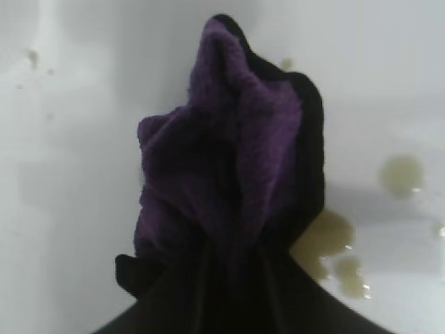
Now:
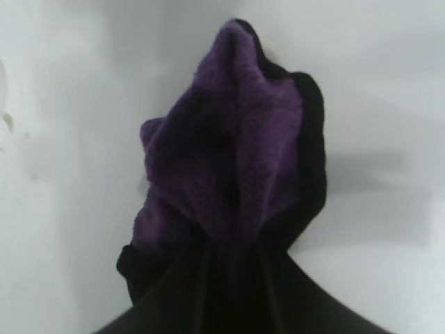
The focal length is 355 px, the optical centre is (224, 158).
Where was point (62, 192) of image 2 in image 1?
[70, 128]
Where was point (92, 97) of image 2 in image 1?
[112, 23]
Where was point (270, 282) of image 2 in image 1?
on the gripper
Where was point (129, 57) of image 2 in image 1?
out of view
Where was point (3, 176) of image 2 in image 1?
[5, 112]
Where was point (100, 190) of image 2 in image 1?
[112, 125]
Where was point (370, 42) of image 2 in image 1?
out of view
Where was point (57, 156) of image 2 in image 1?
[68, 88]
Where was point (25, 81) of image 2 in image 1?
out of view
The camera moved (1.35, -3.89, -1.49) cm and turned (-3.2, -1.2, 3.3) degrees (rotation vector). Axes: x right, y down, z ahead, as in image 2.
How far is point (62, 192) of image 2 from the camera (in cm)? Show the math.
Match in image 1: (70, 128)
Lens distortion: small
Corrected for the turn = (70, 128) rotated by (3.2, 1.2, -3.3) degrees = (76, 117)
Disparity in y = 117 - 192 = -75 px
Pixels from centre = 117 - 158 = -41 px
Depth = (focal length * move down - pixels from centre * move ahead) / disparity = (355 * (-3.89) - (-41) * (-1.49)) / (-75) = (-1380.95 - 61.09) / (-75) = -1442.04 / (-75) = 19.2 cm
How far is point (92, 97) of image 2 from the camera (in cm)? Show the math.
Match in image 1: (112, 23)
Lens distortion: small
Corrected for the turn = (112, 23) rotated by (3.2, 1.2, -3.3) degrees = (109, 7)
Disparity in y = 7 - 97 = -90 px
Pixels from centre = 7 - 158 = -151 px
Depth = (focal length * move down - pixels from centre * move ahead) / disparity = (355 * (-3.89) - (-151) * (-1.49)) / (-90) = (-1380.95 - 224.99) / (-90) = -1605.94 / (-90) = 17.8 cm
